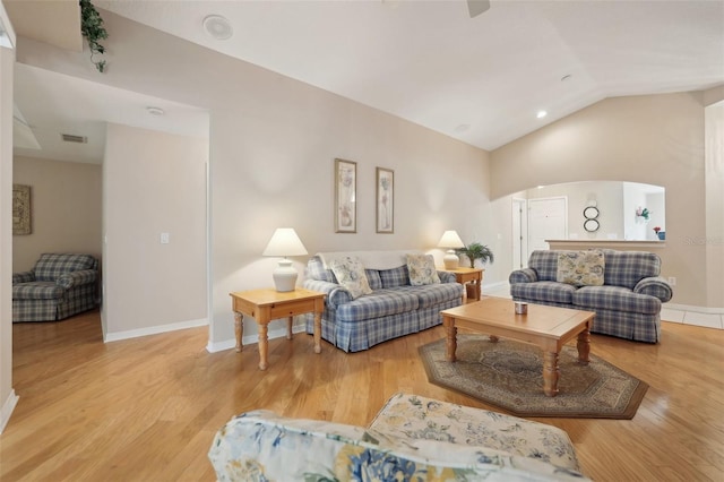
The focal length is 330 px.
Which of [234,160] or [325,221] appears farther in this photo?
[325,221]

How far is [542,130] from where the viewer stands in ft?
19.0

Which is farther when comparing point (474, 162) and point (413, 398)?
point (474, 162)

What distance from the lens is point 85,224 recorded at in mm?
5055

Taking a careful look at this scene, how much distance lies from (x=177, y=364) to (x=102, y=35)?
102 inches

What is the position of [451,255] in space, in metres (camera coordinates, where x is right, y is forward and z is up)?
(1.42, 5.16, -0.22)

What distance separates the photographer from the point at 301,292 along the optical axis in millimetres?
3102

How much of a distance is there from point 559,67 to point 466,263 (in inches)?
126

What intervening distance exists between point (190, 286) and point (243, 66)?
2.51 m

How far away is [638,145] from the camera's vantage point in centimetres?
489

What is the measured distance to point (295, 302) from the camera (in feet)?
9.48

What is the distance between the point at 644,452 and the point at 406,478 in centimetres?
194

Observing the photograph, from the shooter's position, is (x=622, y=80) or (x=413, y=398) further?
(x=622, y=80)

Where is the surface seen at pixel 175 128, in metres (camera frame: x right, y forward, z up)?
(-2.01, 3.53, 1.22)

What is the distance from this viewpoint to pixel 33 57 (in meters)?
2.28

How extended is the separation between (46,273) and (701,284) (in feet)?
29.4

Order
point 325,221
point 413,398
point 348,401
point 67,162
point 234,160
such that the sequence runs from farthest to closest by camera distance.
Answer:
point 67,162
point 325,221
point 234,160
point 348,401
point 413,398

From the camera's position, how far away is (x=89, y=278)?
14.7 ft

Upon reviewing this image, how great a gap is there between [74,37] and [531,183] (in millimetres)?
6233

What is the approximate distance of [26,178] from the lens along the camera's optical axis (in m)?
4.66

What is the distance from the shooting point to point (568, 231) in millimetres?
7473

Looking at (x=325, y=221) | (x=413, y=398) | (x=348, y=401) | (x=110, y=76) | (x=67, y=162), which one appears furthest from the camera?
(x=67, y=162)

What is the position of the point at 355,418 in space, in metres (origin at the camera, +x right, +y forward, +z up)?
(-0.04, 1.96, -1.06)
